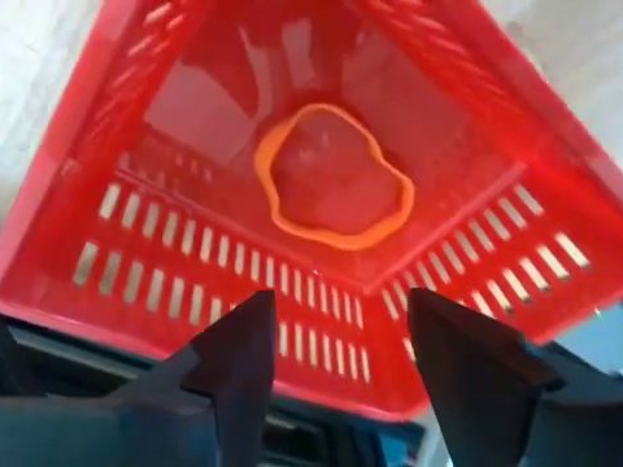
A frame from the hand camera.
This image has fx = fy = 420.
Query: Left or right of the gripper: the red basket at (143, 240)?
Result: left
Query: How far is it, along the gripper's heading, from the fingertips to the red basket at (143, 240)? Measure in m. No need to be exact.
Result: approx. 0.03 m
